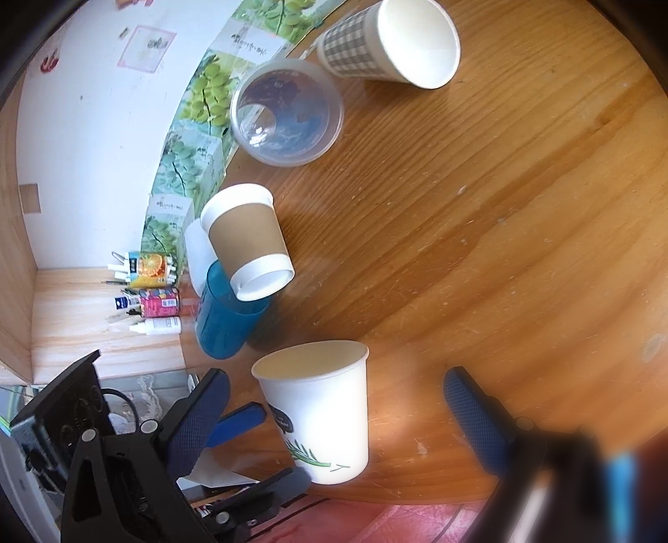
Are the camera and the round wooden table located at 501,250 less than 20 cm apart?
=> Yes
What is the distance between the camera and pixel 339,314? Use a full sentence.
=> From the look of it, pixel 339,314 is 18.5 cm from the camera.
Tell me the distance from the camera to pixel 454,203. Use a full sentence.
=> From the look of it, pixel 454,203 is 12.5 cm from the camera.
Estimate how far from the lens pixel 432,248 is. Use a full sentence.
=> From the look of it, pixel 432,248 is 13.6 cm from the camera.
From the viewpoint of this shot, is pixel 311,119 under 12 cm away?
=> No
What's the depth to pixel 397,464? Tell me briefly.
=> Measured from the camera, pixel 397,464 is 15.1 cm away.
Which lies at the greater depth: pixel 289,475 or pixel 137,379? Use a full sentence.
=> Given pixel 289,475 and pixel 137,379, the farther one from the lens is pixel 137,379.
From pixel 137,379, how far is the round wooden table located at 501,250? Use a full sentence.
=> The 3D distance between pixel 137,379 and the round wooden table located at 501,250 comes to 74.3 cm.
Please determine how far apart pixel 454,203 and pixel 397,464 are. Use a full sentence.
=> Pixel 397,464 lies at a distance from pixel 454,203 of about 17.5 cm.
